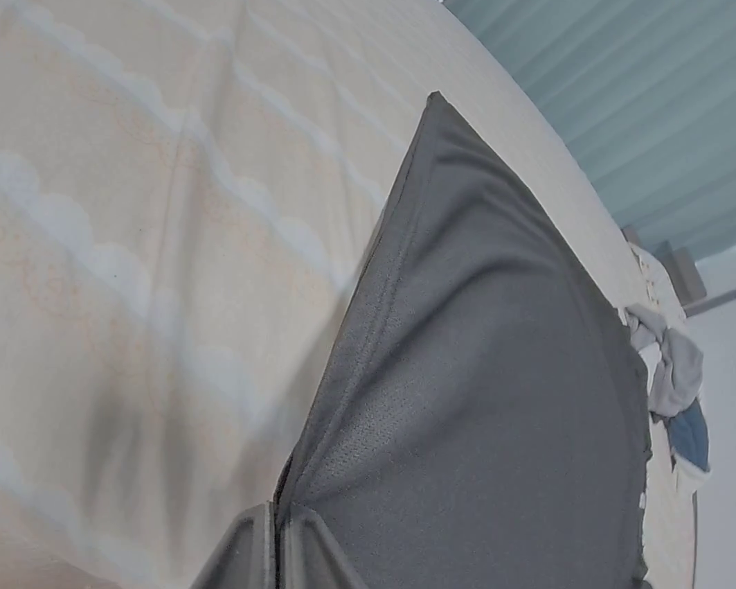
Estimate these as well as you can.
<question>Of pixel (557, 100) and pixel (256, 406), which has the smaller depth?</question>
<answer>That's pixel (256, 406).</answer>
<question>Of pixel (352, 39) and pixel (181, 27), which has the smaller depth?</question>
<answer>That's pixel (181, 27).</answer>
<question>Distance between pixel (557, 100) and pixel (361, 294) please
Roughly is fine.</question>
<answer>I'd say 1741 mm.</answer>
